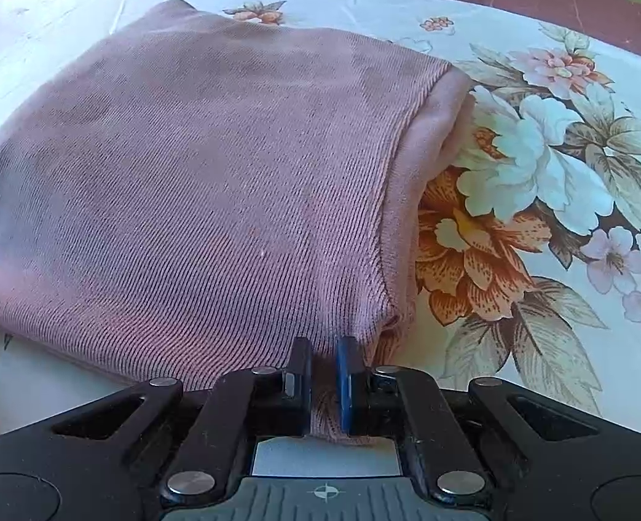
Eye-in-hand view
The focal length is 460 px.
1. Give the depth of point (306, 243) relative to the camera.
around 0.168 meters
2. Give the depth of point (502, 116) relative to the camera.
around 0.267 meters
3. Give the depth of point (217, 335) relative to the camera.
around 0.156 meters
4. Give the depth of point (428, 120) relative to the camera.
around 0.211 meters
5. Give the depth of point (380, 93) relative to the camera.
around 0.226 meters
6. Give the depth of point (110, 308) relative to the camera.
around 0.160 meters
